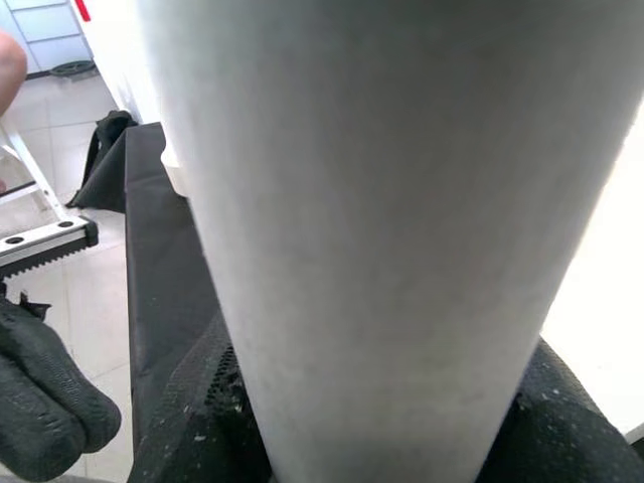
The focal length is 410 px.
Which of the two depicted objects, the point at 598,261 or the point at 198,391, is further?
the point at 598,261

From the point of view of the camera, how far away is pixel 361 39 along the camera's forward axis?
0.035 metres

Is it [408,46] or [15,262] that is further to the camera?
[15,262]

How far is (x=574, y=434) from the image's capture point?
5.7cm

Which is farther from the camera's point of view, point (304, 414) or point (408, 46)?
point (304, 414)

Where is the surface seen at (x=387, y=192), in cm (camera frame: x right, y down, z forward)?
(0.7, -0.5, 4.1)

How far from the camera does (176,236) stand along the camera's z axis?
361 millimetres

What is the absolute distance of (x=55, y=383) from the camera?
13.0 centimetres

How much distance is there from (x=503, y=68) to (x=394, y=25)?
0.41 inches

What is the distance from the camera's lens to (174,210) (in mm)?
390

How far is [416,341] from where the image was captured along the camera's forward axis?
0.052 metres

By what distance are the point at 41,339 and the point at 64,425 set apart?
3.9 cm

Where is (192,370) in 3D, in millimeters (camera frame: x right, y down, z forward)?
(-21, 21, 64)

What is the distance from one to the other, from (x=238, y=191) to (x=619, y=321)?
0.882ft

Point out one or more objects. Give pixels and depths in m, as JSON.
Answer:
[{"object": "leg", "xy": [372, 201], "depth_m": 0.042}]

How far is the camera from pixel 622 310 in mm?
242

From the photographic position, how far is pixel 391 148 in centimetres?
3.9
